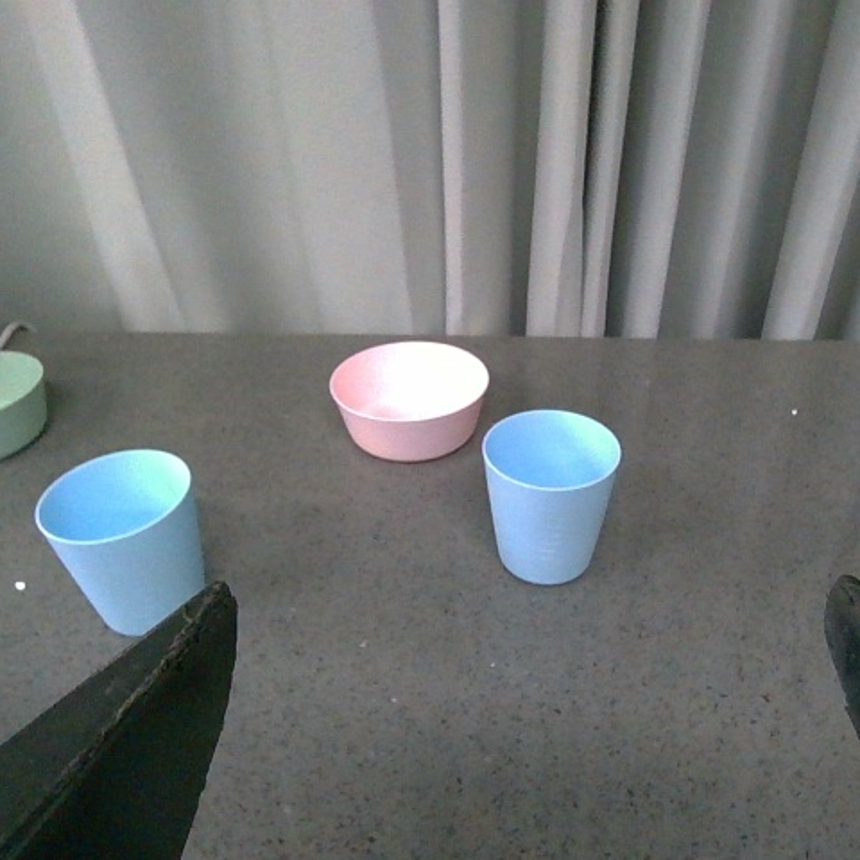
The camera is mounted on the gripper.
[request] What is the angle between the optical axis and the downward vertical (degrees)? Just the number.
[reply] 57
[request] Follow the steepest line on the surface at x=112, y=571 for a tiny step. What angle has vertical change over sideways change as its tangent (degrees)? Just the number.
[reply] 81
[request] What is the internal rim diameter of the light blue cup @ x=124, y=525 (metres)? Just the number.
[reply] 0.068
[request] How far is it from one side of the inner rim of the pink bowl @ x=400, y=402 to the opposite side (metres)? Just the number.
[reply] 0.112
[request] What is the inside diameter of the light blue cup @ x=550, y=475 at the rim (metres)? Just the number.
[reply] 0.072
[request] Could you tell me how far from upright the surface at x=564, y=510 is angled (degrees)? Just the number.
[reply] 9
